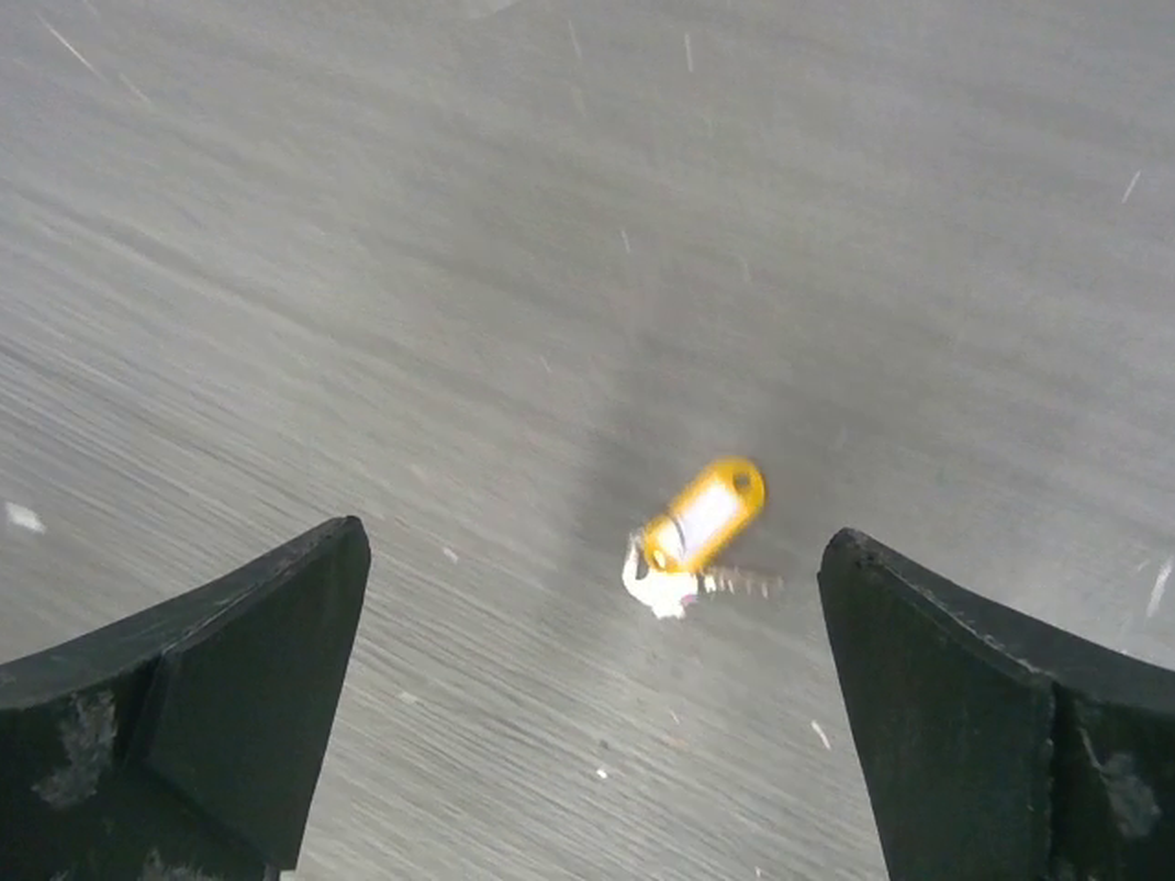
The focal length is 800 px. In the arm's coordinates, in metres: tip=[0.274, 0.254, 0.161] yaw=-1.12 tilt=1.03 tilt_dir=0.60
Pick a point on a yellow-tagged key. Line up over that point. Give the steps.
Yellow-tagged key: at (715, 509)
Where the gripper would land: (684, 551)
Gap right in the picture ~ 0.011 m
Gap up in the picture ~ 0.014 m
Picture right, in the arm's axes = (cos(yaw), sin(yaw)) = (cos(-1.12), sin(-1.12)) = (0.436, -0.900)
Picture up, in the arm's axes = (-sin(yaw), cos(yaw)) = (0.900, 0.436)
Move = gap right * picture right + gap up * picture up = 0.011 * (0.436, -0.900) + 0.014 * (0.900, 0.436) = (0.017, -0.004) m
New position = tip + move = (0.274, 0.254) + (0.017, -0.004) = (0.291, 0.250) m
Distance to move = sqrt(0.017**2 + (-0.004)**2) = 0.017 m
Lined up before the move (within 0.02 m)? 0.017 < 0.02, so yes
